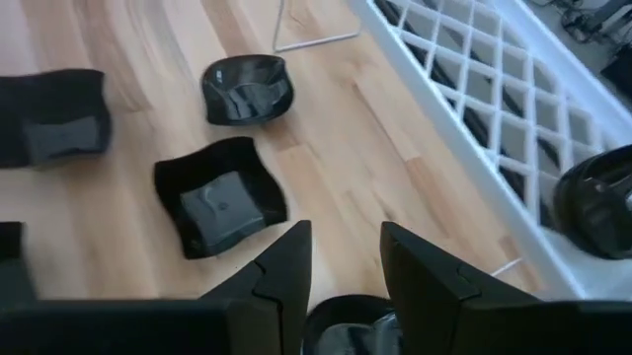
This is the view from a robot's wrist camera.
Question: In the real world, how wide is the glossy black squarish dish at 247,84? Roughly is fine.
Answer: 3in

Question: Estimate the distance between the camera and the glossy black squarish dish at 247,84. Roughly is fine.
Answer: 13in

